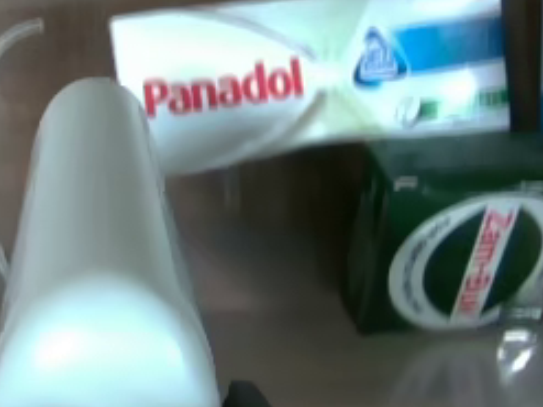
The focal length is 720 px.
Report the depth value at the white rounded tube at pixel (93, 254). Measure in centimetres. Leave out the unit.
9.1
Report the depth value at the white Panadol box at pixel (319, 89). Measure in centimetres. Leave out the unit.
21.9
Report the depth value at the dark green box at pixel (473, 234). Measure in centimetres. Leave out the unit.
22.6
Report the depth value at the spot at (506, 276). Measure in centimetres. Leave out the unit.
24.0
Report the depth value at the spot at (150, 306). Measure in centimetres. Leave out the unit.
8.5
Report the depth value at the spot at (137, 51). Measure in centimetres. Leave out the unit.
20.4
